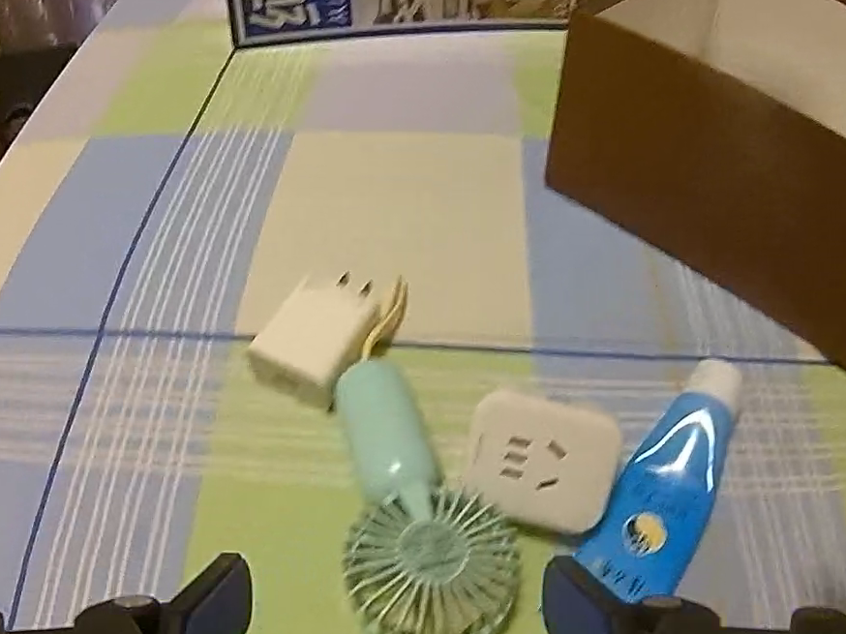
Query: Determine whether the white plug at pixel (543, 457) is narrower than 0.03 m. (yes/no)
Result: No.
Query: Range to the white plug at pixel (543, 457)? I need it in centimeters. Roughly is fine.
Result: Roughly 26 cm.
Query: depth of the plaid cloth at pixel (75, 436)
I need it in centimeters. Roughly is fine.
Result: Roughly 31 cm.
